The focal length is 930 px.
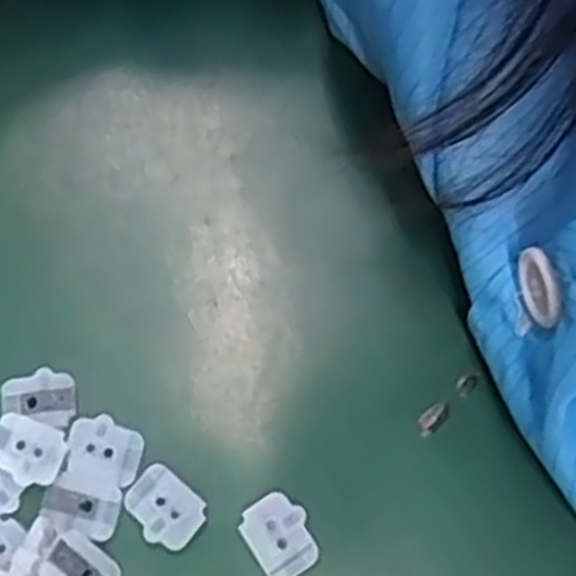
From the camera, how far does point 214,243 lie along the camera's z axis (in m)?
0.290

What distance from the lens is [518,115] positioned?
0.234 m

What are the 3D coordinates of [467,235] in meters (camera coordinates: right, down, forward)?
(0.049, -0.015, 0.258)

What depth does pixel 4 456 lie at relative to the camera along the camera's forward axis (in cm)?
26.2

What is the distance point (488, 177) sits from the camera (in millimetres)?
245

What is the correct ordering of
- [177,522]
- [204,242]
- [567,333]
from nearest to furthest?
[567,333], [177,522], [204,242]

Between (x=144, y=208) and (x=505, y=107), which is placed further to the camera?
(x=144, y=208)

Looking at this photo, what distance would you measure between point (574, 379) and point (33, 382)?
14.9 cm

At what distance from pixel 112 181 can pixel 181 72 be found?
0.045m

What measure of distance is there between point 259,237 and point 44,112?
86 millimetres

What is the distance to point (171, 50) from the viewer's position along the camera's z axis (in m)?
0.309

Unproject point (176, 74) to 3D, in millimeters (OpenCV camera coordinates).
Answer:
(-38, -72, 306)

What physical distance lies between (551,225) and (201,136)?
0.116 metres

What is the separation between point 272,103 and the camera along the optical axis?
0.304 meters

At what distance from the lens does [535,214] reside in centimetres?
24.7

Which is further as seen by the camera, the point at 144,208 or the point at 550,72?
the point at 144,208

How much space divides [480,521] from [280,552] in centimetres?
6.1

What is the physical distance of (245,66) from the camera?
0.307 m

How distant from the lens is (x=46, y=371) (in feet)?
0.895

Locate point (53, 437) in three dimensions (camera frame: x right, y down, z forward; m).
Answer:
(-0.067, 0.042, 0.265)

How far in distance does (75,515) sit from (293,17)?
174 millimetres

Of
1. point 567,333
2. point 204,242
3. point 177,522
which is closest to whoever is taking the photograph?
point 567,333

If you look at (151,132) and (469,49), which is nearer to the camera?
(469,49)
